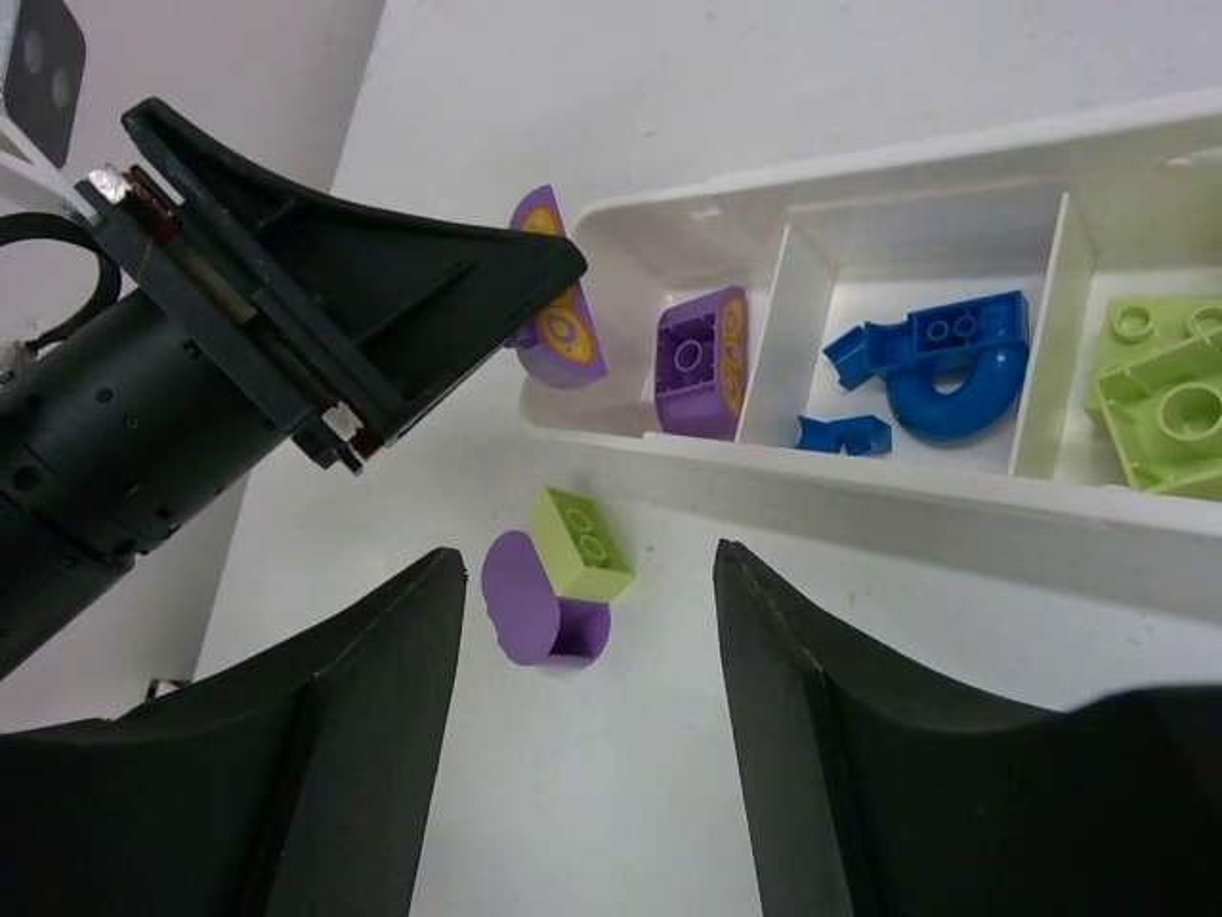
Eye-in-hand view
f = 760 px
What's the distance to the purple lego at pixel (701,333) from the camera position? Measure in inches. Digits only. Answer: 12.1
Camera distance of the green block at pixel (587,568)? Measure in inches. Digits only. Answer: 11.9
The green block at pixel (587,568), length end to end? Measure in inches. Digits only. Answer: 2.2
